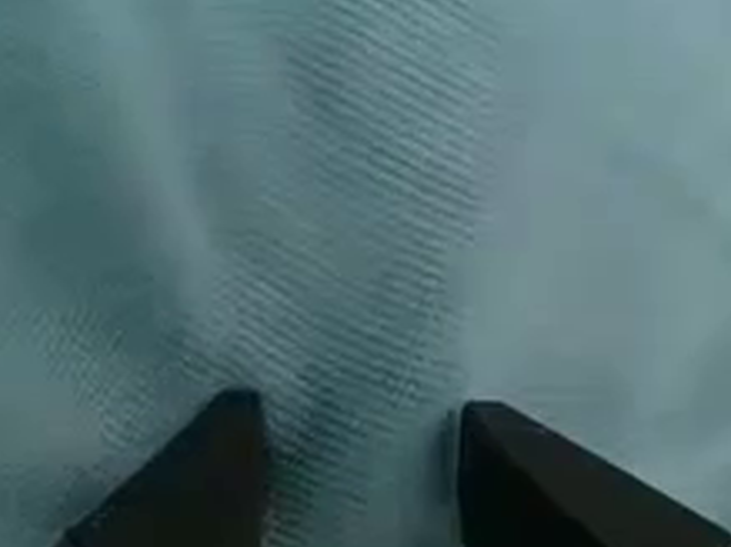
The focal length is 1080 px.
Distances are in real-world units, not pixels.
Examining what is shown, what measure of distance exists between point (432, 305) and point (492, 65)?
26 millimetres

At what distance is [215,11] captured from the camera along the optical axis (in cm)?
10.6

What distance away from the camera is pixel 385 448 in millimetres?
113

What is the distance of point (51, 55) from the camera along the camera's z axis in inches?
4.00

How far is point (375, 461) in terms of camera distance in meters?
0.112

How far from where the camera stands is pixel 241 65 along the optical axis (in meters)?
0.107

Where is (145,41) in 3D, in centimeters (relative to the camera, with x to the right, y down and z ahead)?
(-2.2, -2.3, 10.4)

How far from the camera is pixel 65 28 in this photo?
0.102 m

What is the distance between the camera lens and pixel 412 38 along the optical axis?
0.361ft

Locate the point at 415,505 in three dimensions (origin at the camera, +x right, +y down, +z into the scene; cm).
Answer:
(0.5, 2.4, 11.4)

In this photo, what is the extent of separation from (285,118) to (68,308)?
2.9 centimetres

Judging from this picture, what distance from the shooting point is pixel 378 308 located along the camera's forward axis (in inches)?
4.38

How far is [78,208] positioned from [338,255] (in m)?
0.026

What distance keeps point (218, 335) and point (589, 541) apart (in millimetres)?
46

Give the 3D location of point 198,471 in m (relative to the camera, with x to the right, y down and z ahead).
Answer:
(-0.014, 0.016, 0.086)

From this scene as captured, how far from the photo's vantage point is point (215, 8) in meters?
0.106
